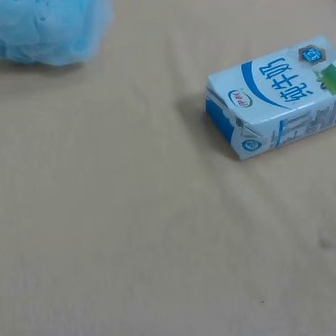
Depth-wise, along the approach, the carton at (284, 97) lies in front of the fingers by 32 centimetres.
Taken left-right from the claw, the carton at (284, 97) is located 10 centimetres right.
